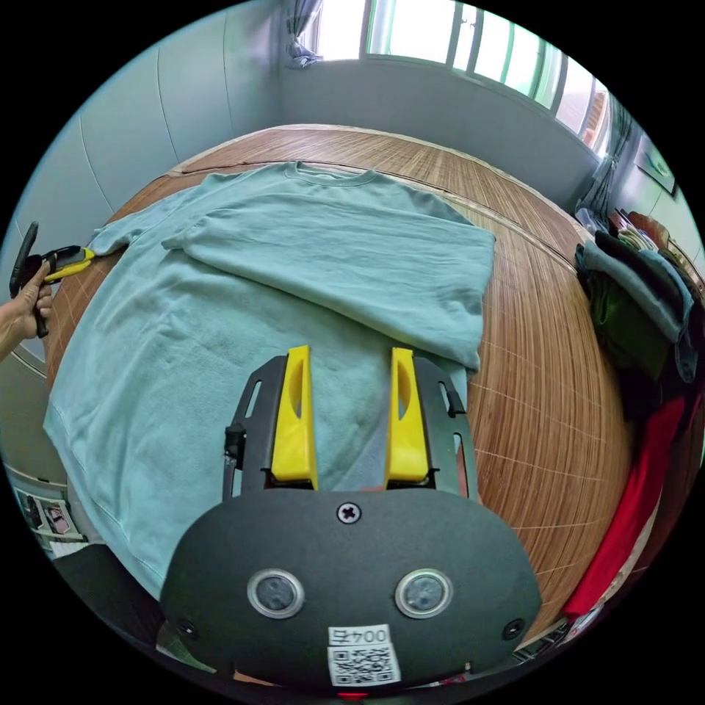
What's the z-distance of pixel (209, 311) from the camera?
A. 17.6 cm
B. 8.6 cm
A
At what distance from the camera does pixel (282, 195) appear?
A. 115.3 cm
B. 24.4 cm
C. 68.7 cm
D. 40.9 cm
B
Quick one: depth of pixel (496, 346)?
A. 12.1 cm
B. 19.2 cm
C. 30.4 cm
B
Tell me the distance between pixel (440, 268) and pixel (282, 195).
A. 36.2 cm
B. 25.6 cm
B
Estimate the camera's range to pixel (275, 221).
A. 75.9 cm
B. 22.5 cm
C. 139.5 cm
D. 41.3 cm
B
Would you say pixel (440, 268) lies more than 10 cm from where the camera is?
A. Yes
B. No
A
